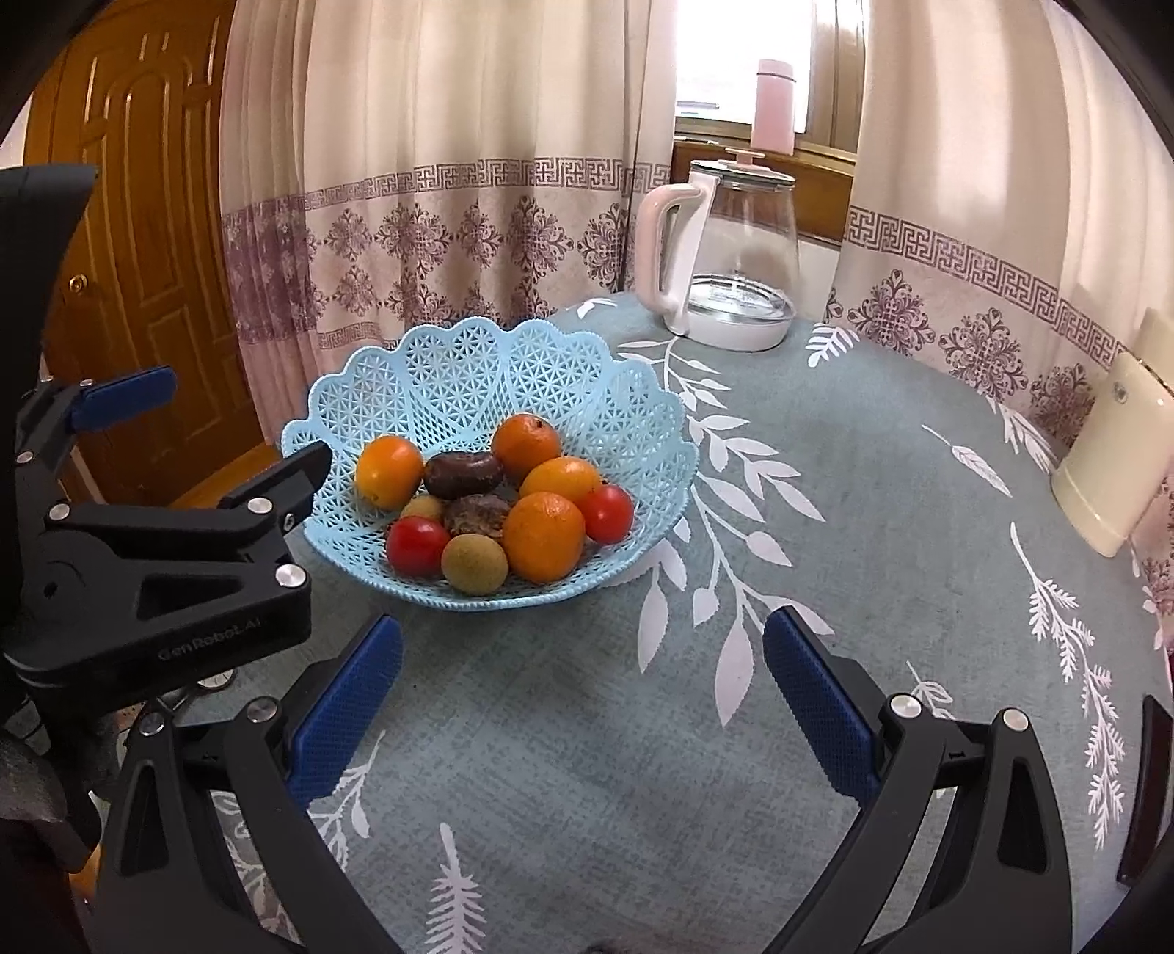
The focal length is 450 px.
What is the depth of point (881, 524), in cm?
24.8
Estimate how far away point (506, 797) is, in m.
0.137
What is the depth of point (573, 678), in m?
0.178
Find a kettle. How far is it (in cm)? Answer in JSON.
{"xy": [715, 236], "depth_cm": 37.6}
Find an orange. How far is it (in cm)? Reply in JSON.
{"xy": [544, 531], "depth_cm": 18.6}
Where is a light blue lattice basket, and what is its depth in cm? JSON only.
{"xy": [446, 389], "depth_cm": 29.3}
